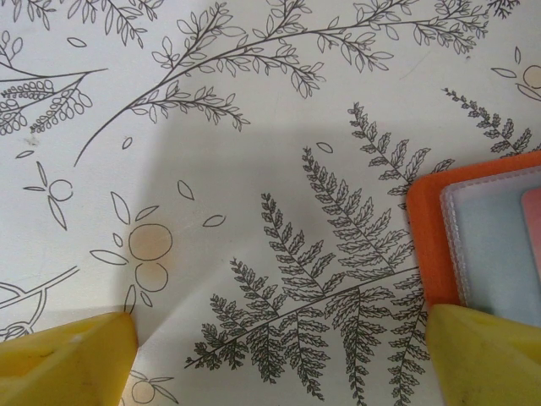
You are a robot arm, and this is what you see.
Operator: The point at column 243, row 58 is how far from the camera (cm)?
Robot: ~9.8 cm
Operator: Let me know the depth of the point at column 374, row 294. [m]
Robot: ~0.097 m
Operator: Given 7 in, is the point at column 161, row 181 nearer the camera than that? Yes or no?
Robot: yes
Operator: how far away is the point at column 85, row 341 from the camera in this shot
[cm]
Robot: ~7.3 cm
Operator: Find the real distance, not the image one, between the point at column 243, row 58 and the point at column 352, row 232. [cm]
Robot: ~6.1 cm
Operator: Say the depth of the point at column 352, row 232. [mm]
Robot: ~97 mm
